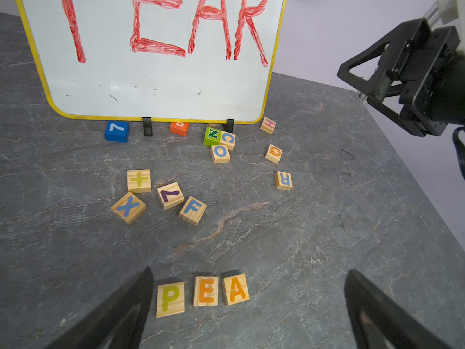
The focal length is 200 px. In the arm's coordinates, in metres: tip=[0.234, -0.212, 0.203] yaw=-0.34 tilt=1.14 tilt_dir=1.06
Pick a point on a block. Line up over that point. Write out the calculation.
Block: at (169, 292)
Spot straight below the gripper: (188, 309)
Error right in the picture ≈ -0.025 m
Error up in the picture ≈ 0.014 m
Picture right, in the arm's axes = (cos(yaw), sin(yaw)) = (cos(-0.34), sin(-0.34)) = (0.943, -0.333)
Picture up, in the arm's axes = (-sin(yaw), cos(yaw)) = (0.333, 0.943)
Move = error right × picture right + error up × picture up = -0.025 × (0.943, -0.333) + 0.014 × (0.333, 0.943) = (-0.019, 0.022) m
Goal = tip + move = (0.234, -0.212) + (-0.019, 0.022) = (0.215, -0.190) m
Distance to move = √((-0.019)² + 0.022²) = 0.029 m
Lined up before the move (within 0.02 m)? 0.029 ≥ 0.02, so no
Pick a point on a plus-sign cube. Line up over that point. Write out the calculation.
Plus-sign cube: at (138, 177)
Spot straight below the gripper: (188, 309)
Error right in the picture ≈ -0.096 m
Error up in the picture ≈ 0.149 m
Picture right, in the arm's axes = (cos(yaw), sin(yaw)) = (cos(-0.34), sin(-0.34)) = (0.943, -0.333)
Picture up, in the arm's axes = (-sin(yaw), cos(yaw)) = (0.333, 0.943)
Move = error right × picture right + error up × picture up = -0.096 × (0.943, -0.333) + 0.149 × (0.333, 0.943) = (-0.041, 0.172) m
Goal = tip + move = (0.234, -0.212) + (-0.041, 0.172) = (0.193, -0.040) m
Distance to move = √((-0.041)² + 0.172²) = 0.177 m
Lined up before the move (within 0.02 m)? 0.177 ≥ 0.02, so no
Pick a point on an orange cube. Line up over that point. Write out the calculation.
Orange cube: at (179, 127)
Spot straight below the gripper: (188, 309)
Error right in the picture ≈ -0.059 m
Error up in the picture ≈ 0.261 m
Picture right, in the arm's axes = (cos(yaw), sin(yaw)) = (cos(-0.34), sin(-0.34)) = (0.943, -0.333)
Picture up, in the arm's axes = (-sin(yaw), cos(yaw)) = (0.333, 0.943)
Move = error right × picture right + error up × picture up = -0.059 × (0.943, -0.333) + 0.261 × (0.333, 0.943) = (0.031, 0.266) m
Goal = tip + move = (0.234, -0.212) + (0.031, 0.266) = (0.265, 0.054) m
Distance to move = √(0.031² + 0.266²) = 0.268 m
Lined up before the move (within 0.02 m)? 0.268 ≥ 0.02, so no
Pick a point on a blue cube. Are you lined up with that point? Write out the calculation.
Blue cube: at (117, 131)
Spot straight below the gripper: (188, 309)
Error right in the picture ≈ -0.149 m
Error up in the picture ≈ 0.221 m
Picture right, in the arm's axes = (cos(yaw), sin(yaw)) = (cos(-0.34), sin(-0.34)) = (0.943, -0.333)
Picture up, in the arm's axes = (-sin(yaw), cos(yaw)) = (0.333, 0.943)
Move = error right × picture right + error up × picture up = -0.149 × (0.943, -0.333) + 0.221 × (0.333, 0.943) = (-0.067, 0.258) m
Goal = tip + move = (0.234, -0.212) + (-0.067, 0.258) = (0.167, 0.046) m
Distance to move = √((-0.067)² + 0.258²) = 0.267 m
Lined up (within 0.02 m)? 0.267 ≥ 0.02, so no
